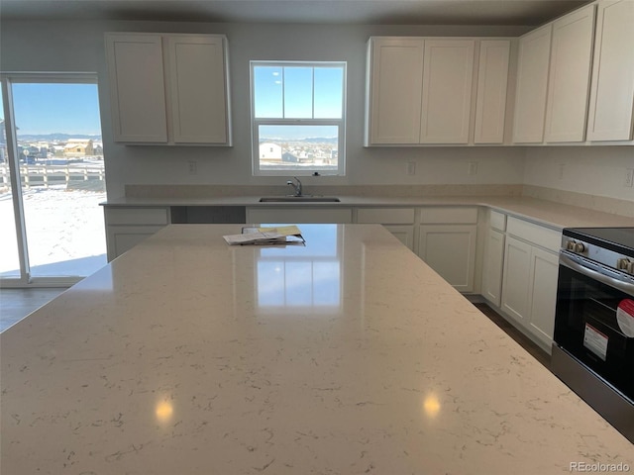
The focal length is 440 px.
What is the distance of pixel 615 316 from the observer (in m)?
1.96

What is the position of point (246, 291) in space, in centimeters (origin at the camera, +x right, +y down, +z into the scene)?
(-22, 16, 133)

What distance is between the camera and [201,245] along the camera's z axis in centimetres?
196

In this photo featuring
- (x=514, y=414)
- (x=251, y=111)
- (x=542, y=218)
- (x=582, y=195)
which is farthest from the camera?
(x=251, y=111)

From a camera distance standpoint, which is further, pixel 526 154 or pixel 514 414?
pixel 526 154

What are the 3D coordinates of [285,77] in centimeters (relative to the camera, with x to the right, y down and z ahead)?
(-30, -151, 415)

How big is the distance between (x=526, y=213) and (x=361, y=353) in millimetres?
2592

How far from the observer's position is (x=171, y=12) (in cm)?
364

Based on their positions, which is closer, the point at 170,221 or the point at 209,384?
the point at 209,384

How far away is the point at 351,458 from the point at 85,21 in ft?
14.8

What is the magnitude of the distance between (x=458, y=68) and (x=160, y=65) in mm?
2526

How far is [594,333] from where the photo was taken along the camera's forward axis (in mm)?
2098

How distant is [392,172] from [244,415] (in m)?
3.75

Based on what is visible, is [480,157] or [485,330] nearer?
[485,330]

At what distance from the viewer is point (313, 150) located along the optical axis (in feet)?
14.1

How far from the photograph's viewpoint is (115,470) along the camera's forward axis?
0.59 metres

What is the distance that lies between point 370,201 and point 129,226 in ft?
6.72

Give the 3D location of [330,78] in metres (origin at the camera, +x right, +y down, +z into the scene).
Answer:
(0.13, -1.51, 4.18)

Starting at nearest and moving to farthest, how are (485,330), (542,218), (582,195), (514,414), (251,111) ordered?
(514,414) < (485,330) < (542,218) < (582,195) < (251,111)

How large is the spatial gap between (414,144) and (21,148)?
3.73 metres

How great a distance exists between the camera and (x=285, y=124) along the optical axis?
4.23m

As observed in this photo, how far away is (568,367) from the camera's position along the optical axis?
2328mm

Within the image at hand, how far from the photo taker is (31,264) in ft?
14.4
